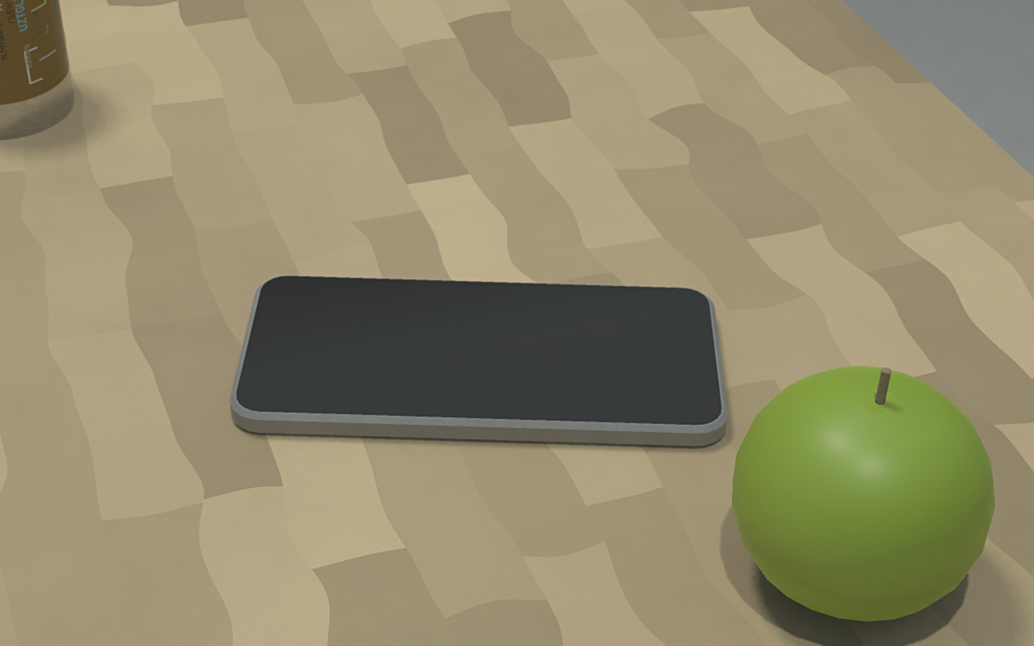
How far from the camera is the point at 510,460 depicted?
0.491 meters

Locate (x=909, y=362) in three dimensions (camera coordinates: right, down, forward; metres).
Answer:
(0.125, 0.013, 0.532)

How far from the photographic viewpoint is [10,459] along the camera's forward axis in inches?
19.13

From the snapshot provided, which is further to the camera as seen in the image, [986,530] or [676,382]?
[676,382]

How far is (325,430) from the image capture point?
495 mm

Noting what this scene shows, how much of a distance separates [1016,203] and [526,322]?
0.656 ft

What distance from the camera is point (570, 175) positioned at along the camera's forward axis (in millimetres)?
615

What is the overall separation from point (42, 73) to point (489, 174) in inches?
6.71

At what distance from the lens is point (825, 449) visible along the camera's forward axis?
16.22 inches

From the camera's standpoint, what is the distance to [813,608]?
42.9 cm

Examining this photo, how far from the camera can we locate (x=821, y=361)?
532mm

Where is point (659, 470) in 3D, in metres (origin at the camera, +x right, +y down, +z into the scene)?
(0.042, 0.043, 0.489)

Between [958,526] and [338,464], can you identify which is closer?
[958,526]

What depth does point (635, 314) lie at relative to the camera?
0.535 metres

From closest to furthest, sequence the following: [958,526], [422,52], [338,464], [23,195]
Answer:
[958,526] → [338,464] → [23,195] → [422,52]

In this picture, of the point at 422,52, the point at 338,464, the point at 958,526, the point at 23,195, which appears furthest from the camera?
the point at 422,52

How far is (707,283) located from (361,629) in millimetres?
189

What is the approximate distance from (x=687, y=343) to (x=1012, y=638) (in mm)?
137

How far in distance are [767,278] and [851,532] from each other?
0.569 feet

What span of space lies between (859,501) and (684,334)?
0.431 ft

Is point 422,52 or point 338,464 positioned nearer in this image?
point 338,464

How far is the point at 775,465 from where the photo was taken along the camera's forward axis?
0.419 metres

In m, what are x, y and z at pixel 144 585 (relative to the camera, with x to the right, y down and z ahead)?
(-0.100, 0.070, 0.448)
